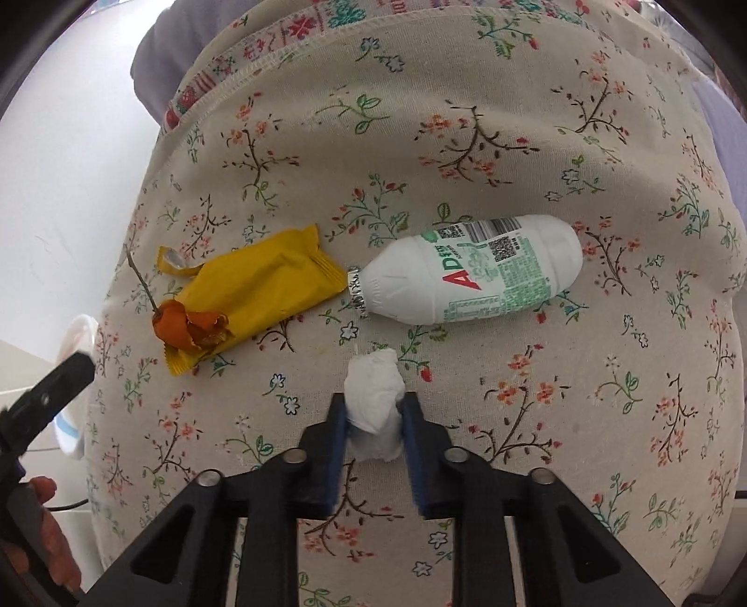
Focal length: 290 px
If someone pokes the left side of the yellow wrapper from the camera's perspective, does it slide closer or farther with respect to the white AD bottle at [472, 290]?
A) farther
B) closer
B
Scanning the image left to right, which of the white crumpled tissue or the yellow wrapper would the arm reach last?
A) the white crumpled tissue
B) the yellow wrapper
A
To make the centring error on the floral cloth at [607, 327] worse, should the camera be rotated left or right?
A) left
B) right
A
If you convert top-origin pixel y to y-up coordinates using y' = height - y, which has the smaller y', the yellow wrapper or the white crumpled tissue?
A) the white crumpled tissue
B) the yellow wrapper
A
